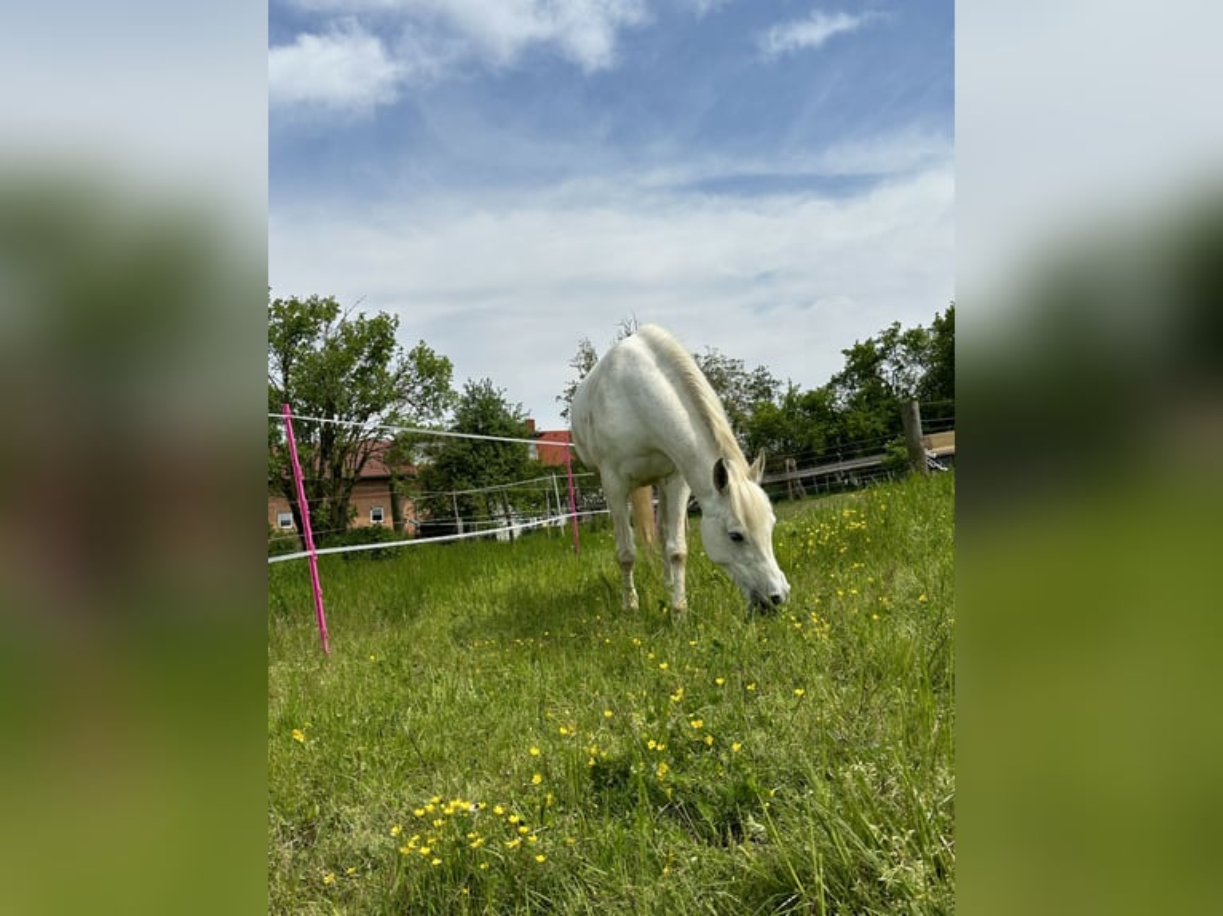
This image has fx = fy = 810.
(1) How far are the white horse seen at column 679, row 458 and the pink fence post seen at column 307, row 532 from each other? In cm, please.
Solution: 188.9 centimeters.
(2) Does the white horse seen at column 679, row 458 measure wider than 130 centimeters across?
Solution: No.
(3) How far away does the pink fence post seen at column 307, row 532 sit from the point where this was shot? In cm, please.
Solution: 405.0 centimeters.
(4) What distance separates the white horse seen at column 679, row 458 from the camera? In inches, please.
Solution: 146.9 inches.
